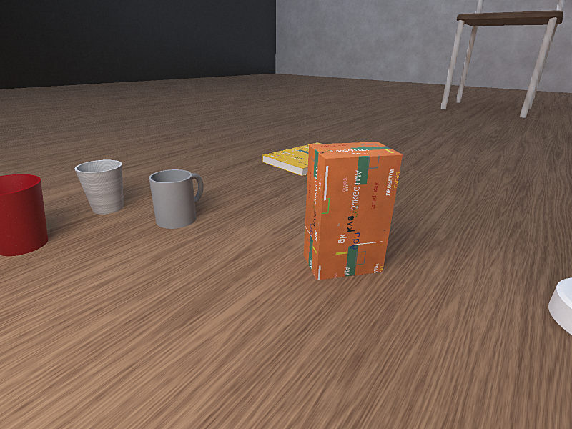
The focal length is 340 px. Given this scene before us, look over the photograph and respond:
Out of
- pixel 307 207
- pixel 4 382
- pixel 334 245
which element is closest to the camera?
pixel 4 382

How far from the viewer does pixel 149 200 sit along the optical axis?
68.4 cm

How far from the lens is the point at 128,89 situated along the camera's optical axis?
246.8 centimetres

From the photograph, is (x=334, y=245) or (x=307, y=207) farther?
(x=307, y=207)

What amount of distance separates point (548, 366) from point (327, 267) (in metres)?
0.246

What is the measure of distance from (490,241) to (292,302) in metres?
0.364

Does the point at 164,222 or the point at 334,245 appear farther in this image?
the point at 164,222

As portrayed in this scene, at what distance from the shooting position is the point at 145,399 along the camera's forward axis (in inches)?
11.69

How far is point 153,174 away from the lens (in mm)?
579

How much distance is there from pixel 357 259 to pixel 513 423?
0.226m

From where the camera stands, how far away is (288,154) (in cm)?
94.1

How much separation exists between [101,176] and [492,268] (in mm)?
637

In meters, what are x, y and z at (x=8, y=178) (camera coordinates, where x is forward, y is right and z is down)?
(0.516, -0.418, -0.054)

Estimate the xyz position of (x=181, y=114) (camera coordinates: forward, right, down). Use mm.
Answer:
(1578, -483, -460)

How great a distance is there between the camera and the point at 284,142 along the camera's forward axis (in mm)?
1138

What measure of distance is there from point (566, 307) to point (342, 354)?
0.836 ft

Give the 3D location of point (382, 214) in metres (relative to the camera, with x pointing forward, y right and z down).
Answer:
(0.434, 0.123, 0.000)

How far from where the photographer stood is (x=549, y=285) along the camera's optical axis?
17.96 inches

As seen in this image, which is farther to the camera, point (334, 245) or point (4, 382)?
point (334, 245)

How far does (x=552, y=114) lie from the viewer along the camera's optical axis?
1.826 meters

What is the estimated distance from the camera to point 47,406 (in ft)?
0.949

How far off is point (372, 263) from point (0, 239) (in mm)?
517

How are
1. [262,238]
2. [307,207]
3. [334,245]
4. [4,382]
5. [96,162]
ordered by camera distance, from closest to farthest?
[4,382]
[334,245]
[307,207]
[262,238]
[96,162]
